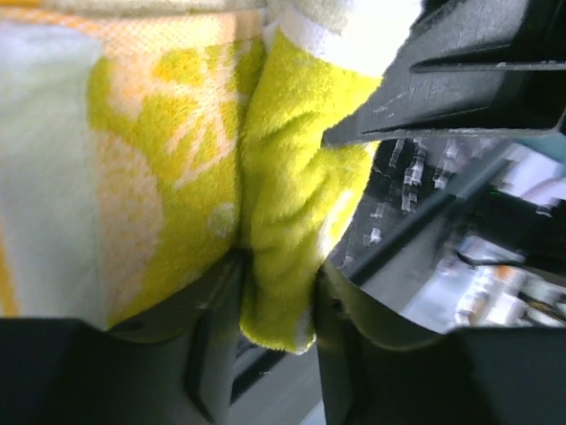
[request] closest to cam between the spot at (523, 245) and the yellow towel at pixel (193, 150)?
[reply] the yellow towel at pixel (193, 150)
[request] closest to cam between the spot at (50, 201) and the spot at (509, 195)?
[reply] the spot at (50, 201)
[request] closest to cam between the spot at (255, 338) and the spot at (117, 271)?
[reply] the spot at (117, 271)
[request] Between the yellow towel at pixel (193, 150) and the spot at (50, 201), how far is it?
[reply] 40 mm
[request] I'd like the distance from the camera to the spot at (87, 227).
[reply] 101 mm
